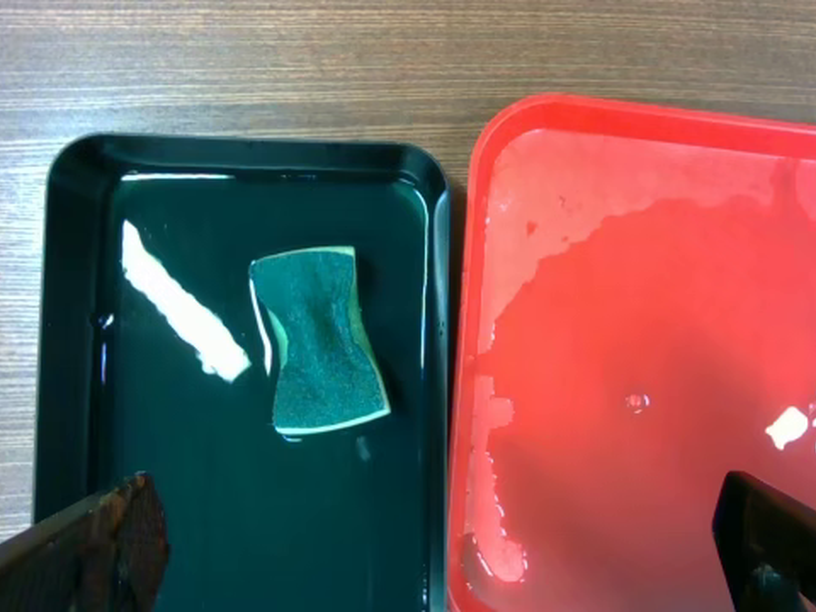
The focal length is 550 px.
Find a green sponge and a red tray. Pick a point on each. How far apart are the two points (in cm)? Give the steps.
Green sponge: at (328, 388), depth ≈ 26.9 cm
Red tray: at (721, 322), depth ≈ 31.8 cm
Gap across the image ≈ 21.9 cm
Depth gap = 31.8 - 26.9 = 4.9 cm
Distance = √(gap across the image² + depth gap²) = √(21.9² + 4.9²) = 22.4 cm
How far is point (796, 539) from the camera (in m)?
0.075
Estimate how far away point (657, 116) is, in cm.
30.9
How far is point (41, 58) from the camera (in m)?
0.291
